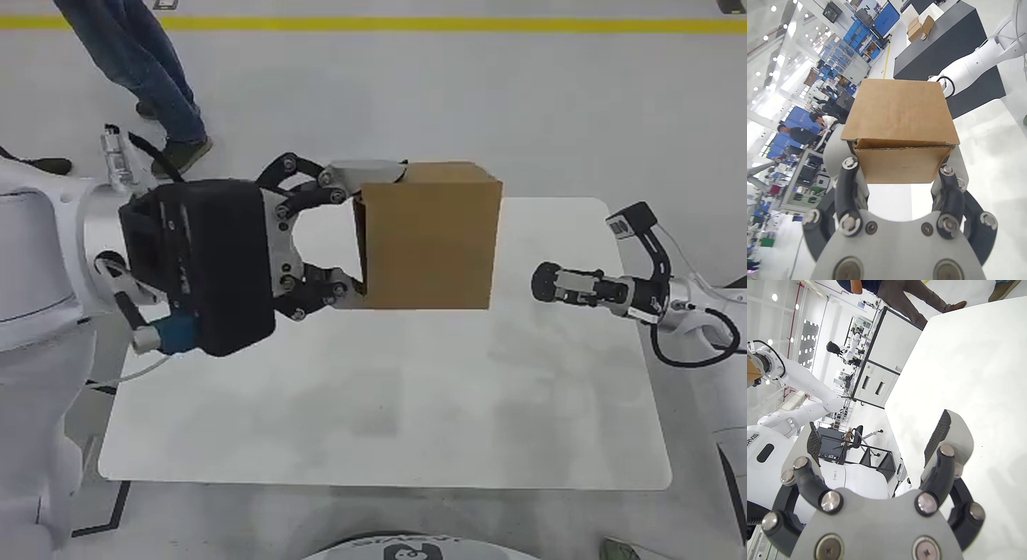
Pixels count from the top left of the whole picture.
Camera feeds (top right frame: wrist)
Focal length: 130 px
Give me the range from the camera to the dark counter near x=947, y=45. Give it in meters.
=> 0.929
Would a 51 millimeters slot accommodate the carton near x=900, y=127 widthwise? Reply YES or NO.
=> NO
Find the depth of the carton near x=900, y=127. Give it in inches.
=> 3.9
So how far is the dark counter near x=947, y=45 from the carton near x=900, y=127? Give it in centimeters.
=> 111.7
